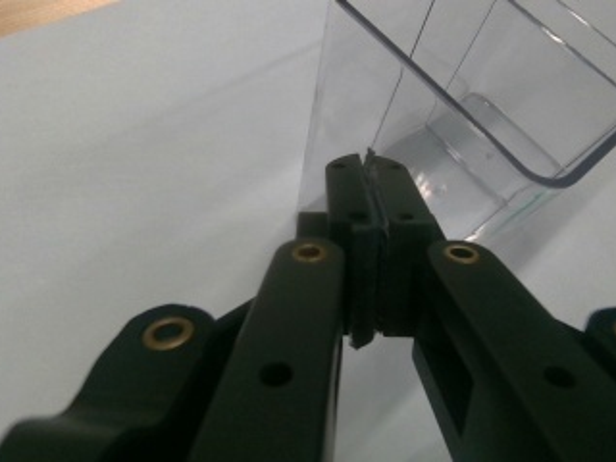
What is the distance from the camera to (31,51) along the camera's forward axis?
0.646 feet

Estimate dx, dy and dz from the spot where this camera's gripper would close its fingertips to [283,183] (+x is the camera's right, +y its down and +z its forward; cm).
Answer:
(-2.1, -1.6, 7.2)

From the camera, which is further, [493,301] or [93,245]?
[93,245]

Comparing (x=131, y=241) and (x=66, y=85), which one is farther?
(x=66, y=85)

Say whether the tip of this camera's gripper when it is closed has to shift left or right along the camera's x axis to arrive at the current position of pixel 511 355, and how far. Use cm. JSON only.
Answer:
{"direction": "right", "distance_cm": 1.7}

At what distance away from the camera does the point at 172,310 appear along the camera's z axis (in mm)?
70

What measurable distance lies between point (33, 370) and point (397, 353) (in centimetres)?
12.3

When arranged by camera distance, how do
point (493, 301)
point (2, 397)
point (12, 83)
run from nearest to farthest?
point (493, 301)
point (2, 397)
point (12, 83)

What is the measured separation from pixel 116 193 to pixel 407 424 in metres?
0.140

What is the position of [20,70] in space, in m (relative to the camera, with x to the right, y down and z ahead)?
(-0.127, -0.071, 0.192)

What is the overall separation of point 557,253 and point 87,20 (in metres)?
0.247

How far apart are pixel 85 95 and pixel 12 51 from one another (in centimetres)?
4.2

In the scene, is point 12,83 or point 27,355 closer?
point 27,355

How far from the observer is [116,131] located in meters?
0.183

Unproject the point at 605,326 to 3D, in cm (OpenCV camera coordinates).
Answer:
(4.6, 1.5, 6.2)

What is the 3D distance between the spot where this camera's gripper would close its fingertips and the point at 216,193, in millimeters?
83

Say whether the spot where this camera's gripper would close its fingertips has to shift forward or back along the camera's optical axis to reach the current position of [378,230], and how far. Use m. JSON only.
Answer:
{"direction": "back", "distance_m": 0.021}

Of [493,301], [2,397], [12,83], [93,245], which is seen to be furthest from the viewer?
[12,83]

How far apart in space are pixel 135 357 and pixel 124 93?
0.539ft

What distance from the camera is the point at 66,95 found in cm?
18.8

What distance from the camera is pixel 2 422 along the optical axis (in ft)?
0.436

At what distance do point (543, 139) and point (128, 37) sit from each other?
0.686 ft

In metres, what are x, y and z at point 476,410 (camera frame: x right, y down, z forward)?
(0.026, 0.027, 0.061)

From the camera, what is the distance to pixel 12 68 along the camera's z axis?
0.191 m

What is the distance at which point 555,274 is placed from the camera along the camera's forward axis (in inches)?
6.84

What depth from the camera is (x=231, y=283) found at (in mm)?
159

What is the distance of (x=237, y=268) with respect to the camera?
161 mm
